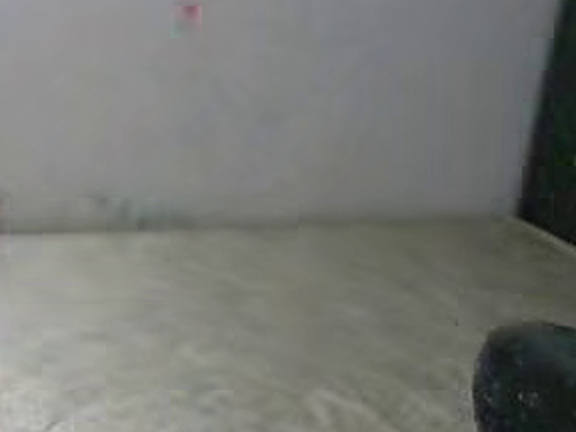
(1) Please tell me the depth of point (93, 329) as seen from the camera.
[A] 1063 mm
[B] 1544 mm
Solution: [A]
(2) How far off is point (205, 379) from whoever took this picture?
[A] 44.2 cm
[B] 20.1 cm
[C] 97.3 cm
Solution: [C]
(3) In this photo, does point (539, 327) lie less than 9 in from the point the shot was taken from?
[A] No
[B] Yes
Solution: [B]
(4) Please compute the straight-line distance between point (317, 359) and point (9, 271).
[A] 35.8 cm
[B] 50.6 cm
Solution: [B]
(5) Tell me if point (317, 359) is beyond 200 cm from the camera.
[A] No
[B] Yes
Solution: [A]
